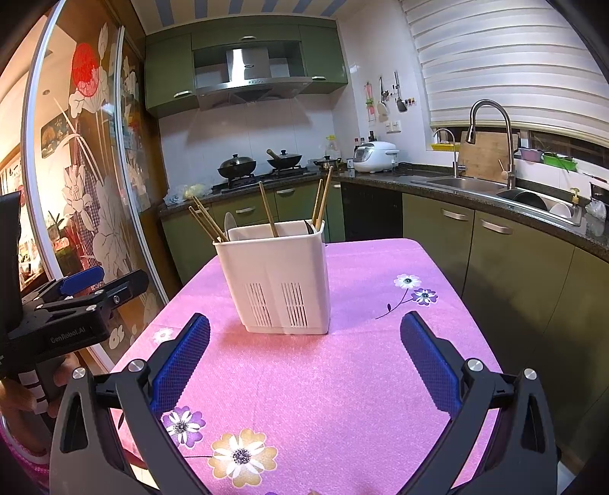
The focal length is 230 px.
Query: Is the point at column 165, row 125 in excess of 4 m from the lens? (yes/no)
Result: No
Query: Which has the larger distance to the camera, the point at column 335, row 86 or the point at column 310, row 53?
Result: The point at column 335, row 86
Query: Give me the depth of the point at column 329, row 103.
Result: Around 2.12 m
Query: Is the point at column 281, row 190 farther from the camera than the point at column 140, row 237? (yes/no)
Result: Yes
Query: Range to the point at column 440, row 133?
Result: Around 1.26 m
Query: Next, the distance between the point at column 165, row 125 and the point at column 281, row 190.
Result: Around 1.32 m
